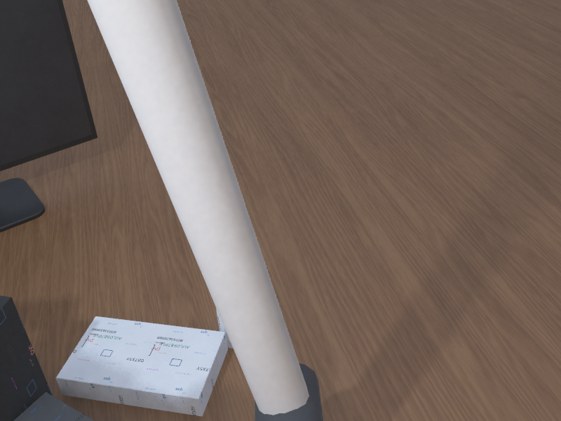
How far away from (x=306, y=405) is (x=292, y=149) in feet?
2.631

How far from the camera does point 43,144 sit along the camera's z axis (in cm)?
118.8

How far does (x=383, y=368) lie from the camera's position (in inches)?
32.17

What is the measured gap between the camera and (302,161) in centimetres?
127.6

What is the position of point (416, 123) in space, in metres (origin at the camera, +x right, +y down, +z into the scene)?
(0.304, -0.194, 1.380)

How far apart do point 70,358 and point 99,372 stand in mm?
54

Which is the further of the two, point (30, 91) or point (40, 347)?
point (30, 91)

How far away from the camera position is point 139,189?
1222 mm

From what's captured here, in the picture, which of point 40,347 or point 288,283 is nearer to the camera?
point 40,347

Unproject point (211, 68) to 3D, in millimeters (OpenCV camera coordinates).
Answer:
(-194, -398, 1729)

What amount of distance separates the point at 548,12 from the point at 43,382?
1834 mm

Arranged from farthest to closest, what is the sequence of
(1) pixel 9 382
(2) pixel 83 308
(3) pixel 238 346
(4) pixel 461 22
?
(4) pixel 461 22 > (2) pixel 83 308 > (1) pixel 9 382 > (3) pixel 238 346

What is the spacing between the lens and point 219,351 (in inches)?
32.39

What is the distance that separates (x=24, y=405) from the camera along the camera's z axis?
73.2 cm

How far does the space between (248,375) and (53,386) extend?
0.401m

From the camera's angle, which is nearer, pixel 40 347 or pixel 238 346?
pixel 238 346

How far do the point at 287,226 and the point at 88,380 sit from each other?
442mm

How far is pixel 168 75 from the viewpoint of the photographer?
38.1cm

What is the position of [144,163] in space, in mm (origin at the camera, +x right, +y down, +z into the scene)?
(-288, -101, 1309)

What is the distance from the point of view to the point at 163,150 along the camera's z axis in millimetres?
411

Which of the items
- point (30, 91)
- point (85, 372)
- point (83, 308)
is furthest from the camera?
point (30, 91)

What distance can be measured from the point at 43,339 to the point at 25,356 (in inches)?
7.09

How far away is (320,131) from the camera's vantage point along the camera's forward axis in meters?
1.378
